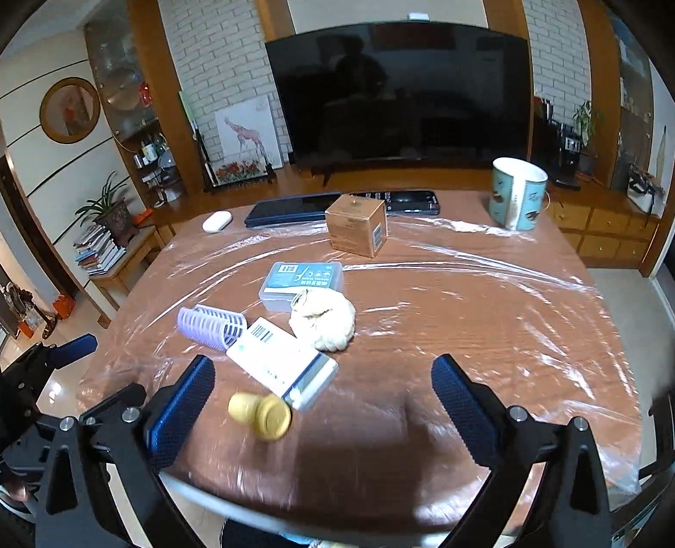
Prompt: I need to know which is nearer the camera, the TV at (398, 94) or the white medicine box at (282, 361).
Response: white medicine box

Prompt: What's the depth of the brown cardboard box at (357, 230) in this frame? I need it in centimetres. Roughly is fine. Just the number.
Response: 29

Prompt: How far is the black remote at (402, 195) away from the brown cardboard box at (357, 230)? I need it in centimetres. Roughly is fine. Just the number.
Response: 15

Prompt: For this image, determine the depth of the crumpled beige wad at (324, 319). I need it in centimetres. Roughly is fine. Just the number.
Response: 22

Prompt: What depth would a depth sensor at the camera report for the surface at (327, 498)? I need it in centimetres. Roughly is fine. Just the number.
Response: 13

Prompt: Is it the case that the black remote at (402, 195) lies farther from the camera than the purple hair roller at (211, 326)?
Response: Yes.

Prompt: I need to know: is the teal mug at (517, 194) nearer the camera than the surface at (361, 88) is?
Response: Yes.

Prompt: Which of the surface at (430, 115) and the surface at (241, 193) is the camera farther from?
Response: surface at (241, 193)

